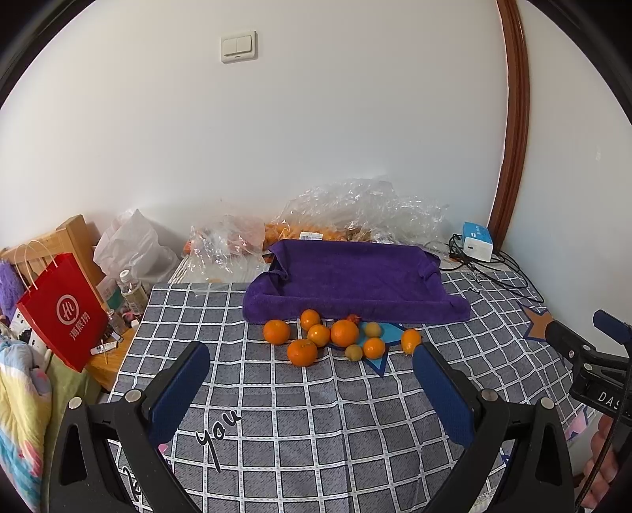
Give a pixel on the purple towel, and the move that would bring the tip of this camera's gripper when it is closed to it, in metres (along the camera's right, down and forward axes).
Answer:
(356,280), offset (0.085, -0.020, 0.346)

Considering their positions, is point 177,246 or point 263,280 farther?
point 177,246

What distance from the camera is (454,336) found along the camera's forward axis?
1.163 ft

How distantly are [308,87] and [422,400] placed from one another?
0.66 m

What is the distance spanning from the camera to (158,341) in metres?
0.33

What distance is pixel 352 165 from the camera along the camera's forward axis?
0.58 meters

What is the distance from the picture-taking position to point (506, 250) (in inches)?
25.08

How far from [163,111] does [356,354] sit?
2.376 ft

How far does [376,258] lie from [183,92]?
655 mm

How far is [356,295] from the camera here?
1.443ft

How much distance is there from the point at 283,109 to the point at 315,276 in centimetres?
41.2

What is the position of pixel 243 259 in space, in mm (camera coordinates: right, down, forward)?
(-144, -30, 492)

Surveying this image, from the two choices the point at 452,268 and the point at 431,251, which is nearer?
the point at 452,268

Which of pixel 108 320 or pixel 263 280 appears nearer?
pixel 263 280

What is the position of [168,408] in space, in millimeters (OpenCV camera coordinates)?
(-51, 48, 65)

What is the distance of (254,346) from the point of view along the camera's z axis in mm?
342

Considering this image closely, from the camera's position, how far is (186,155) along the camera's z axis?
0.53 m

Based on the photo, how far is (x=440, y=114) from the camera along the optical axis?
490 millimetres
